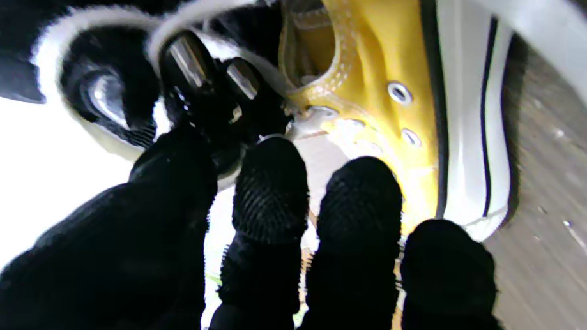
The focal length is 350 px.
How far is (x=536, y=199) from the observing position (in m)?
0.149

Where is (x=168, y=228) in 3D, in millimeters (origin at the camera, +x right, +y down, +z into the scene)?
(-27, 13, 71)

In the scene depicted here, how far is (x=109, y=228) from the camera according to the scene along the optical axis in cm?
6.3

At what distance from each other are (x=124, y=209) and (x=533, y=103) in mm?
124

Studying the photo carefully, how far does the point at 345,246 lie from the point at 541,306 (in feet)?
0.536

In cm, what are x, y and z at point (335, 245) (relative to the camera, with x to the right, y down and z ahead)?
(1.1, 2.2, 9.5)

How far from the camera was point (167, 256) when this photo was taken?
0.222 ft

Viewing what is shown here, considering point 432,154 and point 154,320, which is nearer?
point 154,320

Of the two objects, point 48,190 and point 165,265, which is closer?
point 165,265

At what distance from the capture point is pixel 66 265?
56mm

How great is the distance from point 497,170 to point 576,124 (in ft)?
0.133

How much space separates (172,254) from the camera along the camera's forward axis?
0.225ft

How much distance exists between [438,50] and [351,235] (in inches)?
2.19

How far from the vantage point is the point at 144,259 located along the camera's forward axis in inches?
2.53

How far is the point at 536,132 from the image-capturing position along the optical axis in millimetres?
126

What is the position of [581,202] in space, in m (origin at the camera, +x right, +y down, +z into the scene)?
(0.092, 0.012, 0.124)

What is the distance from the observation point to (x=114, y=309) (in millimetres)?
58

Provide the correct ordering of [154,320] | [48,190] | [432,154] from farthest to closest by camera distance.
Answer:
[48,190], [432,154], [154,320]

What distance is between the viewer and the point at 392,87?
0.112 metres

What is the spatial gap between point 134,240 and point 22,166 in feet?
2.462

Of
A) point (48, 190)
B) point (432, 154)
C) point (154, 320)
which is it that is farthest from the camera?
point (48, 190)

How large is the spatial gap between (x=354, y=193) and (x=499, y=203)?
0.315 feet

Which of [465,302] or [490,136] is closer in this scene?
[465,302]
